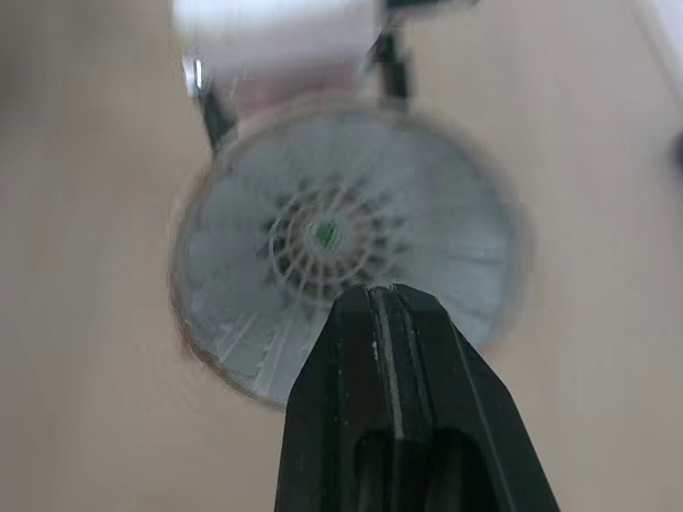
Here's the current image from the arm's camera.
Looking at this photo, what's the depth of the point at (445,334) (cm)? Around 7.0 cm
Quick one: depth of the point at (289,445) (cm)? Around 6.0 cm
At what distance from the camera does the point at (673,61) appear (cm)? Around 45.9 cm
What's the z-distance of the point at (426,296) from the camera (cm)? Around 8.2 cm
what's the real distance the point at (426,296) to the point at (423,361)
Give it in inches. Around 0.8 in
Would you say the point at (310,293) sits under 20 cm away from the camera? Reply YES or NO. YES
